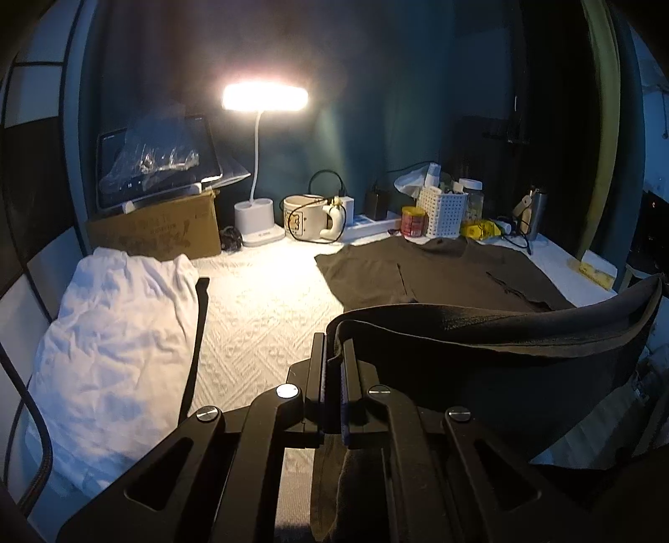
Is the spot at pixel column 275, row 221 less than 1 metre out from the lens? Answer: Yes
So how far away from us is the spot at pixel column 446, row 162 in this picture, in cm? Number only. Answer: 56.2
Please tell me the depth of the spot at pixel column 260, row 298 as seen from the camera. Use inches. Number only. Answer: 14.4
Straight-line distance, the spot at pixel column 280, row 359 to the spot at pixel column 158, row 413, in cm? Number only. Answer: 15.0
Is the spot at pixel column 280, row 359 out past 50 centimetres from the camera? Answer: No
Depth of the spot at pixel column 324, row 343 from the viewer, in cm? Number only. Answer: 11.1
